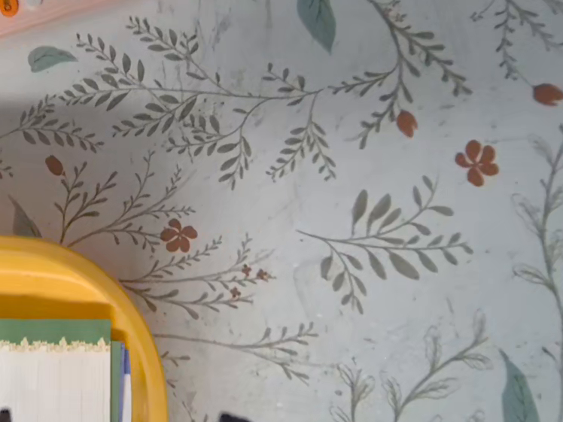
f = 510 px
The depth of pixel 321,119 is 0.238 meters.
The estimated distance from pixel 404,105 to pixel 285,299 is 0.095 meters.
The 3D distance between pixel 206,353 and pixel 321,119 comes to 0.108 meters.
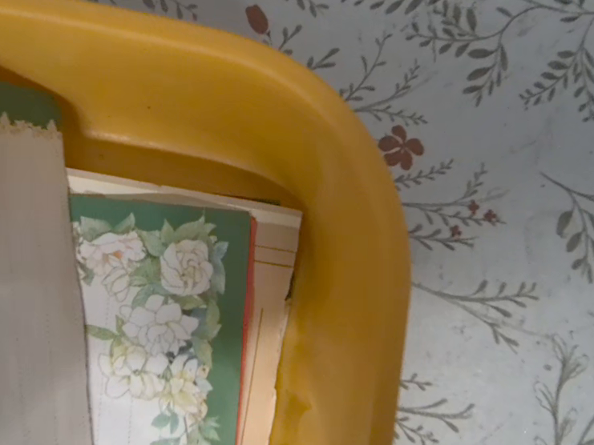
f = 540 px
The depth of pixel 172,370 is 0.157 meters.
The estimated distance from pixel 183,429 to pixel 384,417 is 0.067 meters.
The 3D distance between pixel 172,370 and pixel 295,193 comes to 0.062 meters.
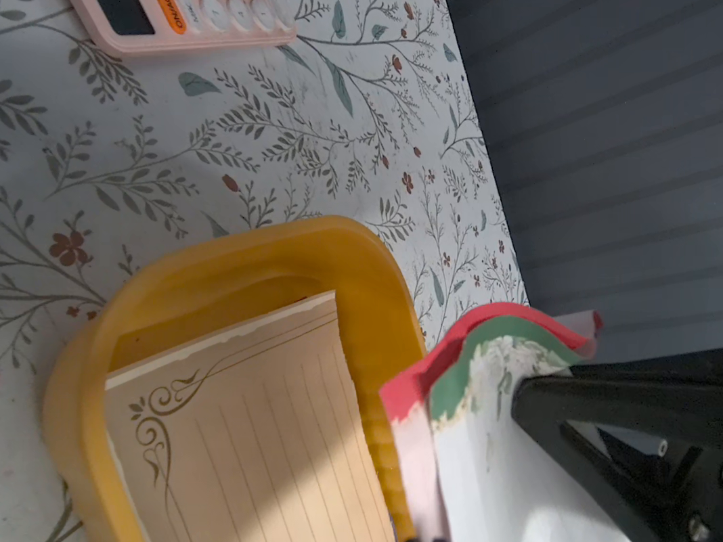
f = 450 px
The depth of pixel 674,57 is 0.488 meters.
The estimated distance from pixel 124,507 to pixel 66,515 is 0.066 meters.
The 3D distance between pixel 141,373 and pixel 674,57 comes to 0.593 meters.
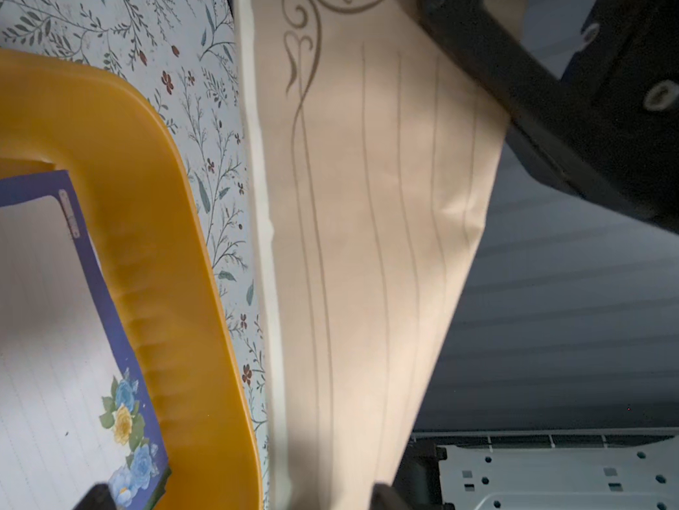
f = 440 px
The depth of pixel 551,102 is 0.121 meters.
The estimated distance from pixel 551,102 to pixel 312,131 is 0.060 meters.
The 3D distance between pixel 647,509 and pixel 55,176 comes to 0.467 meters.
